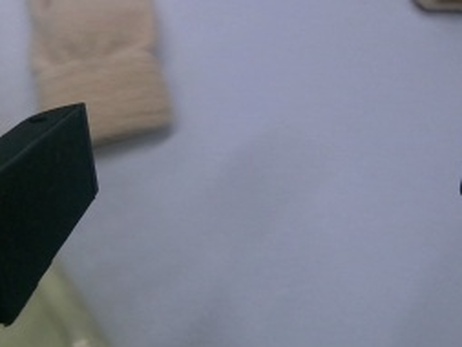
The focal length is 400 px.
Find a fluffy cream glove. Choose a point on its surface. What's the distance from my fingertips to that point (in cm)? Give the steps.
Where the fingertips would meet: pixel (289, 138), depth ≈ 11.2 cm
Fluffy cream glove: pixel (94, 63), depth ≈ 23.6 cm
Forward = object depth − fingertip depth = 23.6 − 11.2 = 12.4 cm
Right of the fingertips ≈ -10.5 cm
Down from the fingertips ≈ -4.3 cm
Distance = √(forward² + right² + down²) = √(12.4² + (-10.5)² + (-4.3)²) = 16.8 cm
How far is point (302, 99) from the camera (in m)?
0.263
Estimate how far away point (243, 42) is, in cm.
28.7
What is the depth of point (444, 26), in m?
0.313
